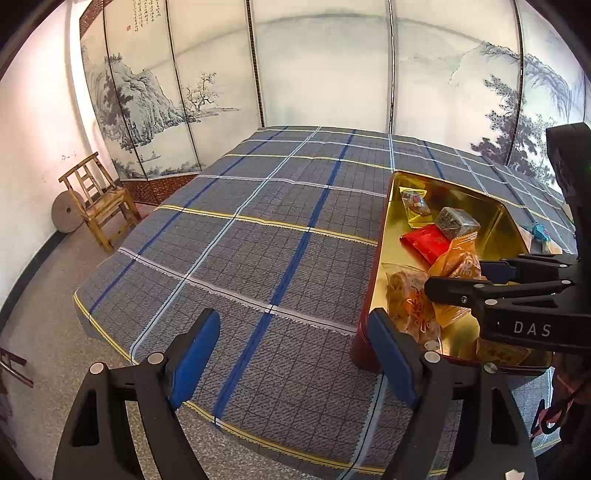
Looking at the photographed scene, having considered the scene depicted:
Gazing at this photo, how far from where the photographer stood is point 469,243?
14.5cm

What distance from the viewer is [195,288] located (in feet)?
0.70

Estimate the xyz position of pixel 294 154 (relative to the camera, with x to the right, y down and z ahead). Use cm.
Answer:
(0.1, -20.2, 44.6)

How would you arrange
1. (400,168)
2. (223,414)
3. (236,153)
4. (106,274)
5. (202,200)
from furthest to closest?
(236,153), (400,168), (202,200), (106,274), (223,414)

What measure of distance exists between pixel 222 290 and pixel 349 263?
12.8 centimetres

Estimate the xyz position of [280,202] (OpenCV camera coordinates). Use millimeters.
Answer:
(-19, -67, 310)

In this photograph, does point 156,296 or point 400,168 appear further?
point 400,168

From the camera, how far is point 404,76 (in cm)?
51.3

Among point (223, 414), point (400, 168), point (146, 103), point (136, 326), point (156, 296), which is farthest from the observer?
point (146, 103)

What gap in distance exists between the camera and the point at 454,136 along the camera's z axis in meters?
0.58

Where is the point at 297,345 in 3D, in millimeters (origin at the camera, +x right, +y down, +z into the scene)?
(3, 73, 166)

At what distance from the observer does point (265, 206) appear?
0.30 metres

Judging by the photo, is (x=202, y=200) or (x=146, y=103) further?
(x=146, y=103)

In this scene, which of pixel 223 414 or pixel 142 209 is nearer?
pixel 223 414

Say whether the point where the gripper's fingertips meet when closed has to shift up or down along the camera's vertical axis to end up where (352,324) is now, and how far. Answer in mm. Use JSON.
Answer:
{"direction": "down", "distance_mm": 25}

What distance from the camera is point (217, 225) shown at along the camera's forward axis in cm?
28.5

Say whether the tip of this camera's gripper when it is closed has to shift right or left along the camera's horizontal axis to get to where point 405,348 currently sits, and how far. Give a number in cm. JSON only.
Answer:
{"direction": "right", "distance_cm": 4.4}

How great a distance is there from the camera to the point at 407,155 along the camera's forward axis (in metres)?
0.43

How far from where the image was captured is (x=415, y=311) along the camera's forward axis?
14.9 cm

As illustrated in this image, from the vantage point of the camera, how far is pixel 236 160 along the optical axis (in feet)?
1.48

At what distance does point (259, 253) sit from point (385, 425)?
0.658 ft

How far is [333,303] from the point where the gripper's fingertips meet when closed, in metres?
0.07

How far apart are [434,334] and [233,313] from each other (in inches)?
6.61

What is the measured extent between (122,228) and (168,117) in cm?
95.9

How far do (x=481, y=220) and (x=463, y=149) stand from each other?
0.59 m

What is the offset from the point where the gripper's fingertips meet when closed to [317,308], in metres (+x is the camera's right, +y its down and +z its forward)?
(0.020, 0.014, 0.059)

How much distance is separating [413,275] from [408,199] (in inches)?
4.58
